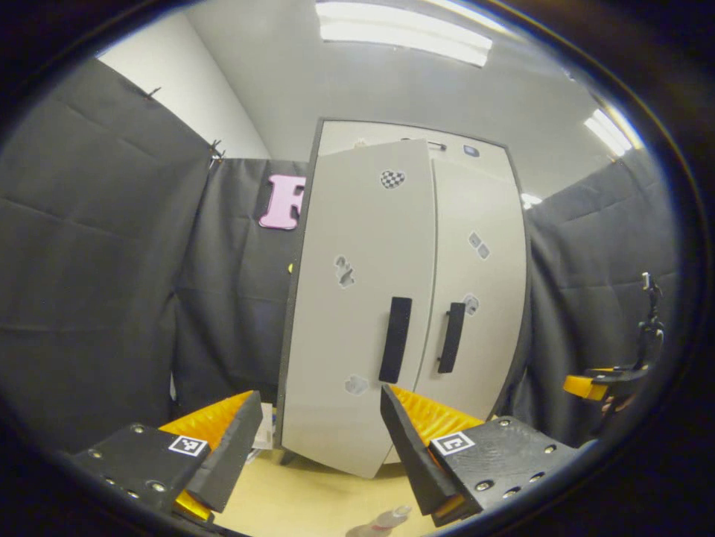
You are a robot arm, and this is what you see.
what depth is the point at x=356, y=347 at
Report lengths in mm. about 433 millimeters
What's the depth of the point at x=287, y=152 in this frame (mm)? about 2545 millimeters
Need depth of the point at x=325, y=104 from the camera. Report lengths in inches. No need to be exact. about 67 inches
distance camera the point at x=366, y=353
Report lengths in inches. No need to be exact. about 17 inches
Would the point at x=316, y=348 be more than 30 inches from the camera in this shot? no
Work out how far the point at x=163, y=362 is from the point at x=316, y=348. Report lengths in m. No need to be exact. about 0.79 meters
